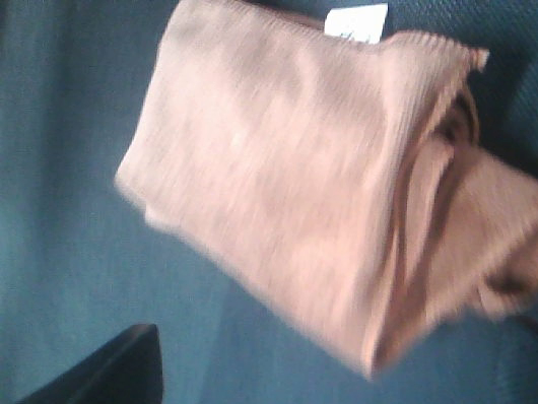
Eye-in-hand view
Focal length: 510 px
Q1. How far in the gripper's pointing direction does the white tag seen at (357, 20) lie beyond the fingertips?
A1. roughly 11.4 cm

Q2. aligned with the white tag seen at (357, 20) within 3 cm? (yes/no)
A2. no

